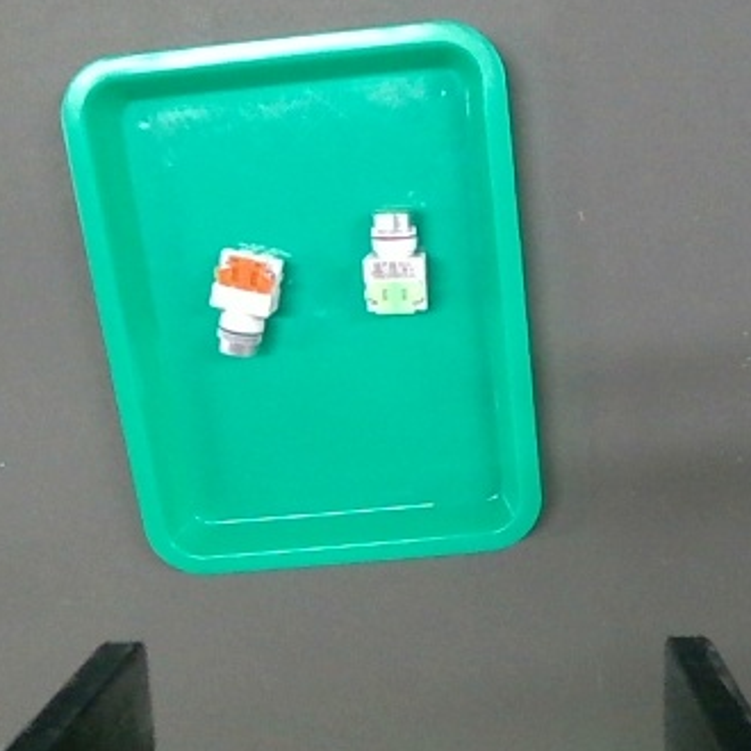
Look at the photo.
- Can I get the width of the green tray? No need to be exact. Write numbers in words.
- twenty-six centimetres
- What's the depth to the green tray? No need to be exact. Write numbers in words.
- fifty-nine centimetres
